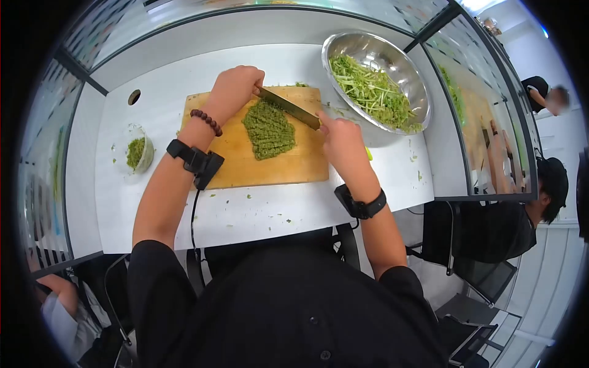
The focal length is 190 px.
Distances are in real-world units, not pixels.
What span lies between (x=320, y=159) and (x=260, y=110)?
0.16m

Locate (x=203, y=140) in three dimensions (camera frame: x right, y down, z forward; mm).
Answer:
(-153, -82, 247)

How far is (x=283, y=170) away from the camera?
0.37 metres

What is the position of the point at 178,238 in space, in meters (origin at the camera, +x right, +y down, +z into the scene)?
(-0.275, 0.095, 0.334)

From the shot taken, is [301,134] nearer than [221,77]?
No

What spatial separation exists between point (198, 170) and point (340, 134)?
0.23 m

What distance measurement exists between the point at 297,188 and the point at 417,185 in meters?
0.34

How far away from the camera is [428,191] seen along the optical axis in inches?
18.73

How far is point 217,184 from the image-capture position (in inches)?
13.62

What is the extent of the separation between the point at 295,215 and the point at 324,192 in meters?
0.08

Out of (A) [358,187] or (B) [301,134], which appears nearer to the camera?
(A) [358,187]

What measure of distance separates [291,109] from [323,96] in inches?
4.33

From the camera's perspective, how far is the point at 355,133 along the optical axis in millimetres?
302

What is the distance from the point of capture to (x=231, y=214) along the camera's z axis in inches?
14.30

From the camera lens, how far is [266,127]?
0.36 metres

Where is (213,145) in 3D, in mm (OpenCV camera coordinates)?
(-186, -101, 343)

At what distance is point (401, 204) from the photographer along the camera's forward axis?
463mm

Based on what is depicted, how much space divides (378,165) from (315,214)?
0.664 feet

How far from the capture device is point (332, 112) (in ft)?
1.38

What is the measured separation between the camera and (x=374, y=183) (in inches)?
12.22
